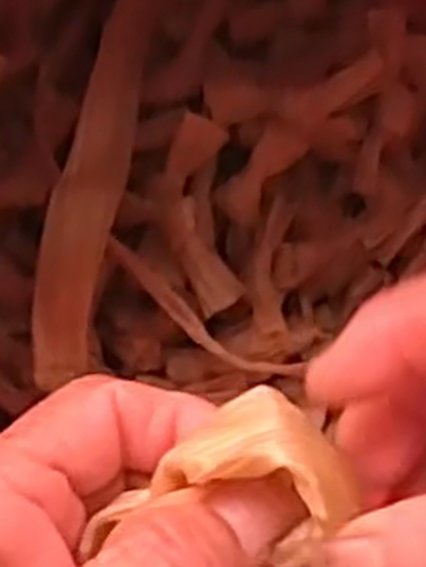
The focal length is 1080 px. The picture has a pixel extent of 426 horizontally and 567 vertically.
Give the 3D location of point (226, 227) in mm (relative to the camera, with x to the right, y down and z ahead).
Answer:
(5, -24, 456)

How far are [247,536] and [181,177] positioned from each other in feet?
0.830

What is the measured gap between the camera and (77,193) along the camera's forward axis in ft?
1.334

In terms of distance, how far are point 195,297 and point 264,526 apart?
0.222 metres

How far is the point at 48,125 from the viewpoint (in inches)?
17.01

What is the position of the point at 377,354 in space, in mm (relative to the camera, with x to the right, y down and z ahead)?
(28, 12, 194)

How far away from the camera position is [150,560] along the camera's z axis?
0.195 m

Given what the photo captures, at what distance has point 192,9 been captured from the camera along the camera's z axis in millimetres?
454

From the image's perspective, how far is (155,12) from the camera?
45.0cm

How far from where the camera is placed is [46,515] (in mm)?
208

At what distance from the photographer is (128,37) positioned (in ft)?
1.444

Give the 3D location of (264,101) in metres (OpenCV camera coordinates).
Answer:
(0.021, -0.074, 0.438)

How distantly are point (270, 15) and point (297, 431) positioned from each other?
296 mm

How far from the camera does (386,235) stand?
46.2cm

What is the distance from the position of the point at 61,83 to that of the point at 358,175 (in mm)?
130

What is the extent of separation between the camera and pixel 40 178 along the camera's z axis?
432 mm
